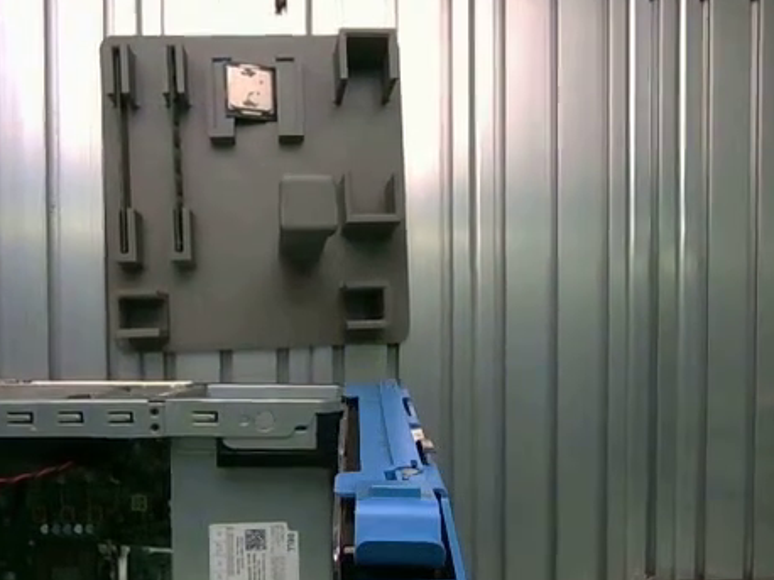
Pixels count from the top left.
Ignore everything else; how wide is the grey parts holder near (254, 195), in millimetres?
About 200 mm
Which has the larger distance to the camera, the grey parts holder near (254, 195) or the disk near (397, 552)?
The grey parts holder
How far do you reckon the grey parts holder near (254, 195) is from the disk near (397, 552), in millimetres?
About 379 mm
